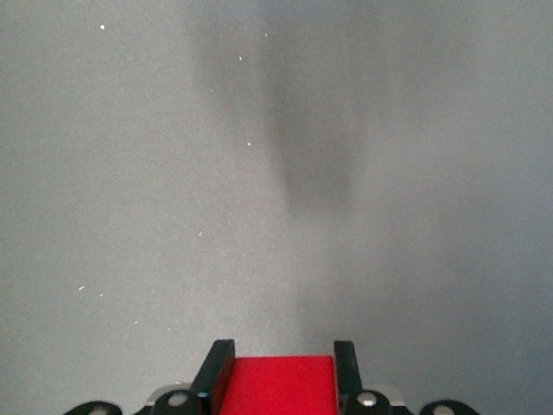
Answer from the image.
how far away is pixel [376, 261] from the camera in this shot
About 263 mm.

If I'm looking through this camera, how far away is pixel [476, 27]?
Around 227 mm.

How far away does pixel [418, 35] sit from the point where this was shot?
Maybe 228 mm.

